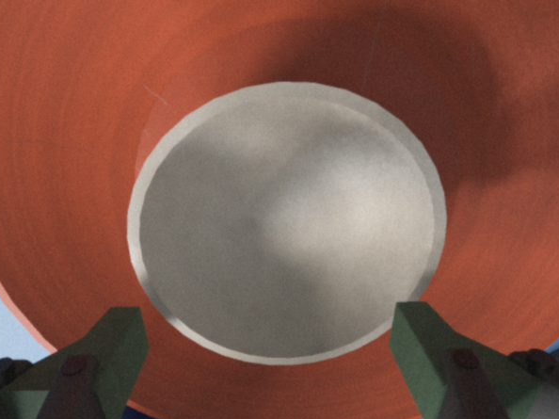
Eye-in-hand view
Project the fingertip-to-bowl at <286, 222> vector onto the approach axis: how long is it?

3 centimeters

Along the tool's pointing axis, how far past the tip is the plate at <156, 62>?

3 centimeters

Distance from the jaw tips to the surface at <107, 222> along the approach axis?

3 centimeters

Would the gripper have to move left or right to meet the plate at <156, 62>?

Left

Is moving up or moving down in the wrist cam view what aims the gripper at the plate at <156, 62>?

Up

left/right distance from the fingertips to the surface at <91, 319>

6 centimeters to the left

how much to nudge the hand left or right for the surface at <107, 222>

5 centimeters to the left

